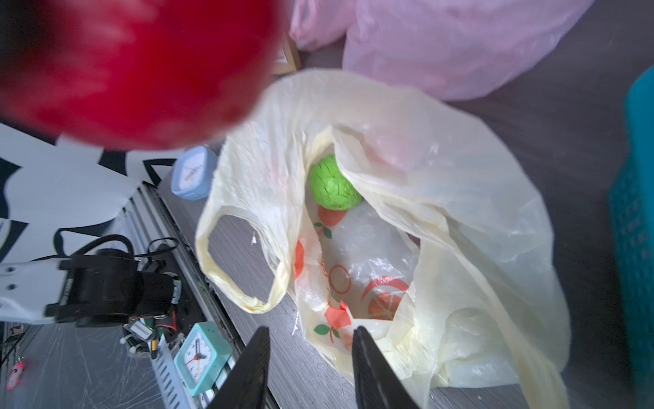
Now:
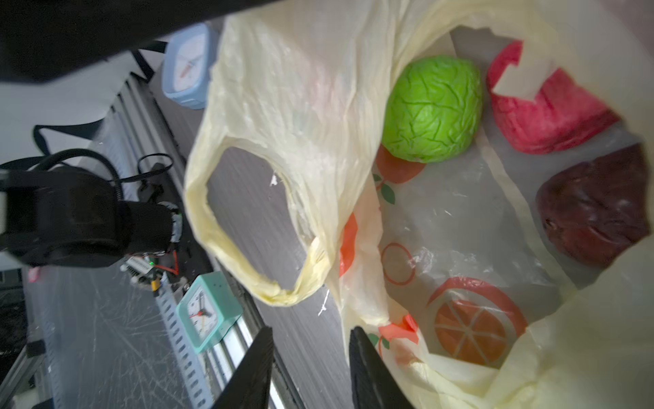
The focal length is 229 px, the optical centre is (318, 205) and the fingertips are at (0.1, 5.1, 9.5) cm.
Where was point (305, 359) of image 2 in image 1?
[285, 377]
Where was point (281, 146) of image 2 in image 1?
[253, 207]
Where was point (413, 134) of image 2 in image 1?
[327, 193]
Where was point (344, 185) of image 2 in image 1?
[288, 222]
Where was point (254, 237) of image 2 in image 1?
[241, 282]
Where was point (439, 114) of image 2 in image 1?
[337, 181]
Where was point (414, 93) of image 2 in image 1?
[324, 172]
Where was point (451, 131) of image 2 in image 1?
[345, 188]
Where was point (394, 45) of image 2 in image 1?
[302, 153]
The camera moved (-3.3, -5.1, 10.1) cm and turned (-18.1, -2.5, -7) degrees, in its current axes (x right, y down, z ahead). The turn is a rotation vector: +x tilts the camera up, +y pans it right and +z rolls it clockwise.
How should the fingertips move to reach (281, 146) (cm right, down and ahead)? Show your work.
Match in image 1: (253, 207)
Lens distortion: small, but non-square pixels can throw off triangulation
Depth by eye ≈ 12.3 cm
Right of the camera ≈ -1.9 cm
Down from the camera ≈ -3.0 cm
From the fingertips = (right, down, depth) - fingertips = (-1.9, -3.0, 12.3) - (0.1, 5.1, 9.5) = (-2.0, -8.1, 2.8) cm
Between the fingers? no
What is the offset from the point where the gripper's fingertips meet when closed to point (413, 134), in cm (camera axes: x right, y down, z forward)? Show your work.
Match in image 1: (327, 193)
Lens distortion: small
Corrected for the turn = (327, 193) rotated by (18.1, 2.5, 7) degrees = (344, 119)
Disparity in x = 344 - 413 = -69 px
Pixels from centre = 344 - 318 = 26 px
Depth = (focal length · move right - pixels from centre · move ahead) / disparity = (229 · (-3.3) - 26 · 10.1) / (-69) = (-755.7 - 262.6) / (-69) = -1018.3 / (-69) = 14.8 cm
Right of the camera ≈ 6.2 cm
Down from the camera ≈ -4.3 cm
From the fingertips = (right, down, depth) - fingertips = (6.2, -4.3, 14.8) - (0.1, 5.1, 9.5) = (6.1, -9.4, 5.3) cm
Between the fingers? no
